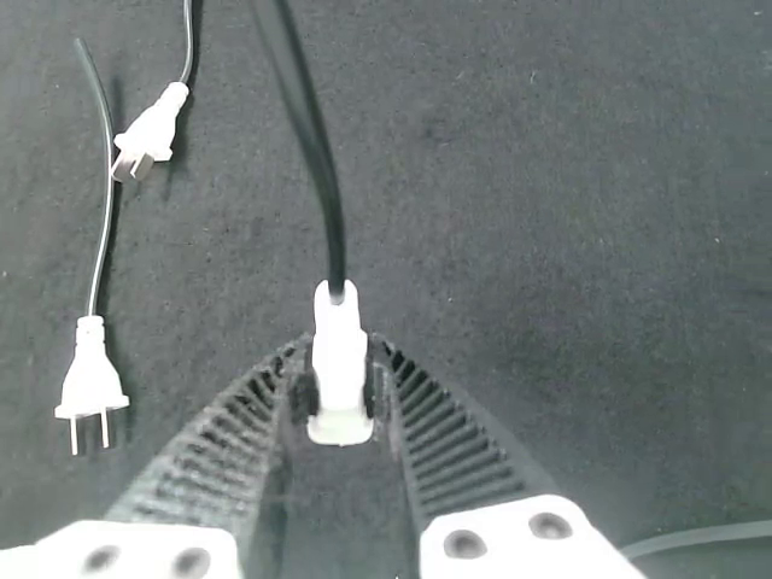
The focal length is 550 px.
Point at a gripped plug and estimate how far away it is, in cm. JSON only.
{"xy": [339, 375], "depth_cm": 12.2}
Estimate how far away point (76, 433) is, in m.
0.212
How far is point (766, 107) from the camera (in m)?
0.222
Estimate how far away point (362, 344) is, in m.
0.125
